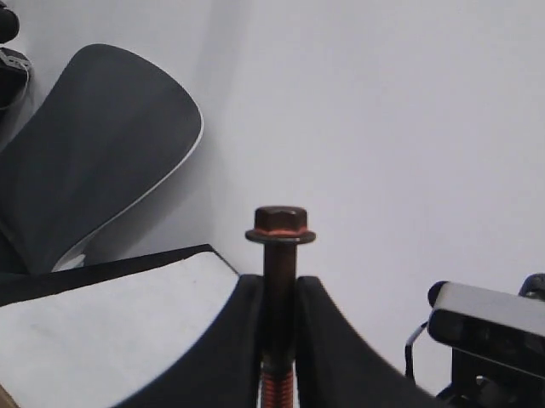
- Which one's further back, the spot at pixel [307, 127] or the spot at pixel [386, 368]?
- the spot at pixel [307, 127]
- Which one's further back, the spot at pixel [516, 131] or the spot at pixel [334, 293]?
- the spot at pixel [334, 293]
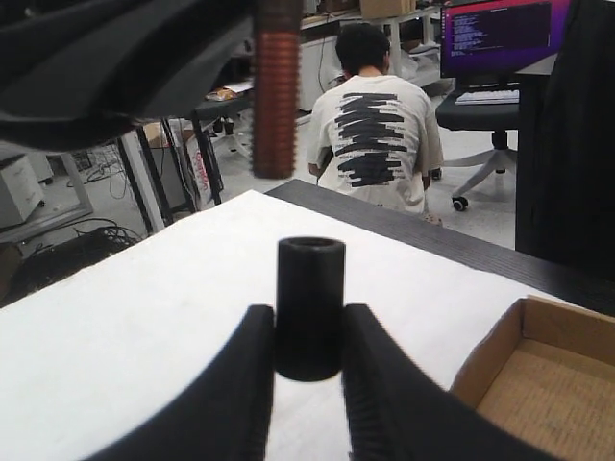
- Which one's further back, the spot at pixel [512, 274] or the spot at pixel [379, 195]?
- the spot at pixel [379, 195]
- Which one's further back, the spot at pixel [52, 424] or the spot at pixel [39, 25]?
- the spot at pixel [52, 424]
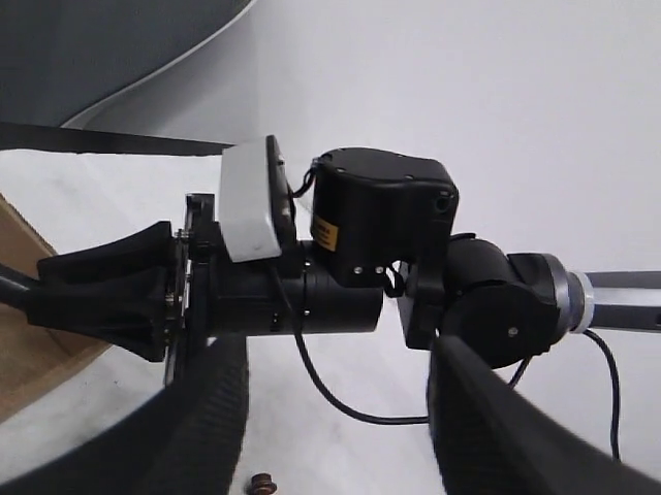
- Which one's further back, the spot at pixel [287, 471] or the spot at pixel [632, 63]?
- the spot at pixel [632, 63]
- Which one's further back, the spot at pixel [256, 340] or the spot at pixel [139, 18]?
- the spot at pixel [139, 18]
